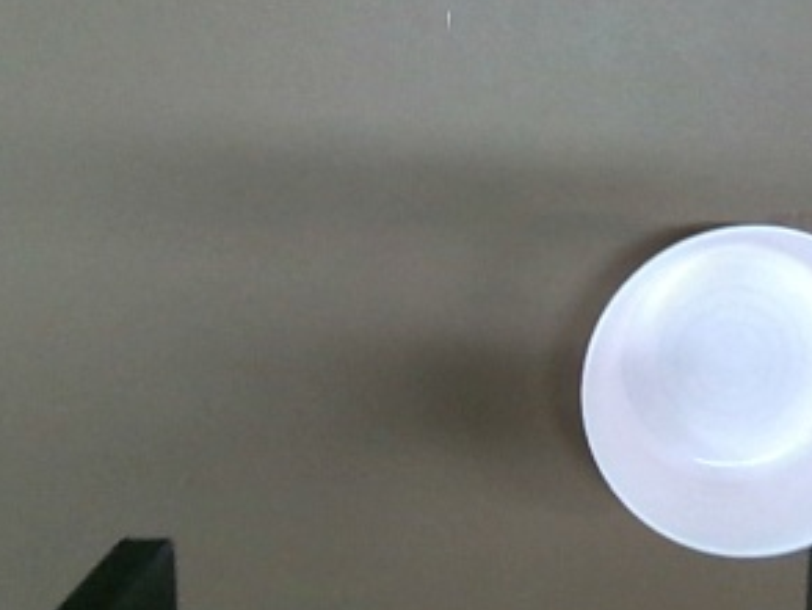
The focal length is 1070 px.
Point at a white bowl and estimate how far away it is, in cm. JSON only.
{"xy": [755, 376], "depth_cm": 41.7}
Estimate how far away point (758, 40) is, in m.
0.406
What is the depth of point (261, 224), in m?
0.408
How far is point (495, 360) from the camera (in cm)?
41.5
